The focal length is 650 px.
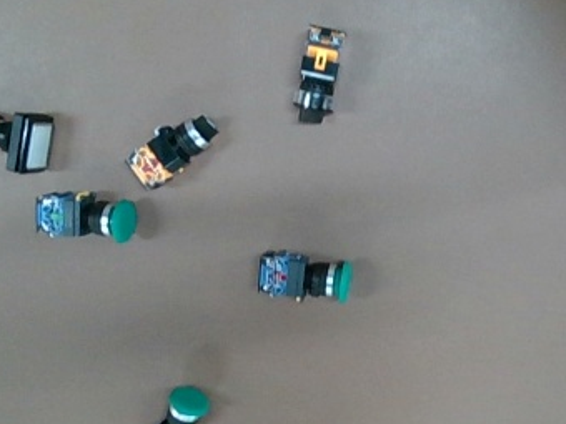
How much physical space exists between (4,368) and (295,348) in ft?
0.94

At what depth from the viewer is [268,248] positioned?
58.6 centimetres

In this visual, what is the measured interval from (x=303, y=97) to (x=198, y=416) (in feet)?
1.00

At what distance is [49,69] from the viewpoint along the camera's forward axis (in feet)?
1.92

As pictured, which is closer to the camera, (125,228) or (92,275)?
(125,228)

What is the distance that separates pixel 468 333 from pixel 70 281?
0.37 meters

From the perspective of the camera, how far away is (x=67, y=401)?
0.65 m

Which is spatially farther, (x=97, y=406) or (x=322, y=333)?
(x=97, y=406)

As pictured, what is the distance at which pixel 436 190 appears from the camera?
1.814 feet

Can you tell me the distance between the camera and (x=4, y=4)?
58.1 cm

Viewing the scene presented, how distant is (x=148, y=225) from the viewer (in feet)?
1.96

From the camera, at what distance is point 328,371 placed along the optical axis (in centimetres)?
59.9

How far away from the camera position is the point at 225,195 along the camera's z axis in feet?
1.91

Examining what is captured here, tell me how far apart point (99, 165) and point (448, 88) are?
313 millimetres

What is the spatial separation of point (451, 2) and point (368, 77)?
90 mm

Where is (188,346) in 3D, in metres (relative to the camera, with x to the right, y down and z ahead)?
(-0.087, 0.128, 0.615)

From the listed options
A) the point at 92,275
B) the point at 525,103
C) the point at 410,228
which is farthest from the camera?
the point at 92,275

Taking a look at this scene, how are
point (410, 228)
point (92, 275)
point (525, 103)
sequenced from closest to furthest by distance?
point (525, 103)
point (410, 228)
point (92, 275)

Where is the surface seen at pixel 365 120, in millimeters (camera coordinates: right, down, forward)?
(71, -78, 552)

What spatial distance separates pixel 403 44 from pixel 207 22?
0.17 metres

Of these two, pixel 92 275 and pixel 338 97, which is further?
pixel 92 275

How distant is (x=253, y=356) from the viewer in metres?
0.61

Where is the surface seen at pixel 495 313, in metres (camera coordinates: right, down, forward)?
(0.193, 0.092, 0.565)
